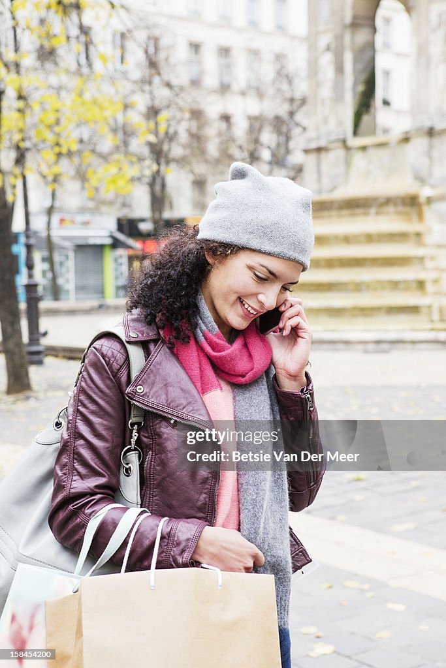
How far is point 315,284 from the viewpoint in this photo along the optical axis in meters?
17.7

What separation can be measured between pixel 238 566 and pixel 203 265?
0.72 metres

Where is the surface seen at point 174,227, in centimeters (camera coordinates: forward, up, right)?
(256, 28, -13)

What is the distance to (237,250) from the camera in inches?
88.1

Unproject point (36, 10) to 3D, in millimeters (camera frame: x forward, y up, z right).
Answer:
(12328, 4061, -2331)

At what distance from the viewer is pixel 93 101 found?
14.3 meters

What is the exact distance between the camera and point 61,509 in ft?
6.85

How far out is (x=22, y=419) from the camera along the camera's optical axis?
36.2 feet

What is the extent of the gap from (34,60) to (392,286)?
774cm

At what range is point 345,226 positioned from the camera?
61.9ft

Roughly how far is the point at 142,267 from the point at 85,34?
37.1ft

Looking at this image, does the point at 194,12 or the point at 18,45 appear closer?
the point at 18,45

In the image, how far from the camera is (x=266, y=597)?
1.88 meters

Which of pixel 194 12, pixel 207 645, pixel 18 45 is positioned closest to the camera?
pixel 207 645

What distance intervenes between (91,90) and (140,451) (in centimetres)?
1596

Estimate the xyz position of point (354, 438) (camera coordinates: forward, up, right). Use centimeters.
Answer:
(257, -27, 34)

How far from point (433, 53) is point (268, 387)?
18126mm

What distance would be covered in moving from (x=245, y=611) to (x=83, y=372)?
64cm

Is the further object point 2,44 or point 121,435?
point 2,44

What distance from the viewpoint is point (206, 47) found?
53094 millimetres

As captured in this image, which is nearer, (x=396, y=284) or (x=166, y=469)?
(x=166, y=469)

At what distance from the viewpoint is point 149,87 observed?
37.2 metres

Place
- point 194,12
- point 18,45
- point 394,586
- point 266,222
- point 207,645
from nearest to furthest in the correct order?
point 207,645, point 266,222, point 394,586, point 18,45, point 194,12
